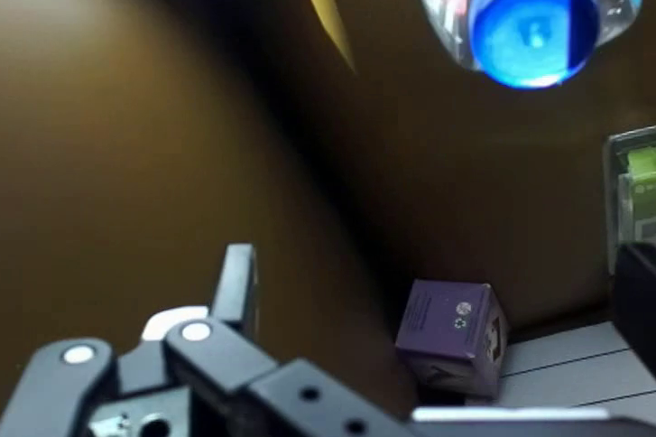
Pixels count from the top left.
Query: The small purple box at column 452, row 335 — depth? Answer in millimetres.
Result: 466 mm
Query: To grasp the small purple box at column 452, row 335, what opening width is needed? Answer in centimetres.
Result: 8.4 cm
